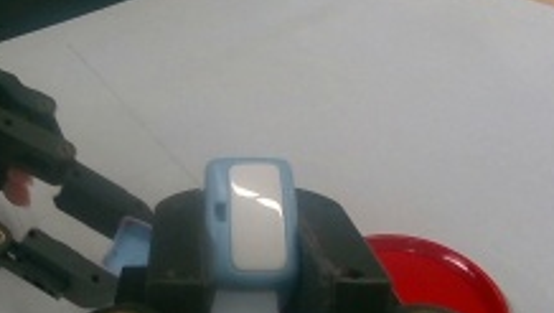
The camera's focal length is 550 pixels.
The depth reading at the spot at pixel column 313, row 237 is 8.7 cm.
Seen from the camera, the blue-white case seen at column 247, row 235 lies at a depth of 8.9 cm.
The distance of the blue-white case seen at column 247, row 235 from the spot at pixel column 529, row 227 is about 20.7 cm.
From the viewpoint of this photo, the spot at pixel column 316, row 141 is 32.0 cm away.
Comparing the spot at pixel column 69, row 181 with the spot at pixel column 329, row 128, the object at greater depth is the spot at pixel column 329, row 128.
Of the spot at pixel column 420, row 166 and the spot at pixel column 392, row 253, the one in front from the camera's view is the spot at pixel column 392, row 253.
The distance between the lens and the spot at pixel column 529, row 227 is 26.0 cm.
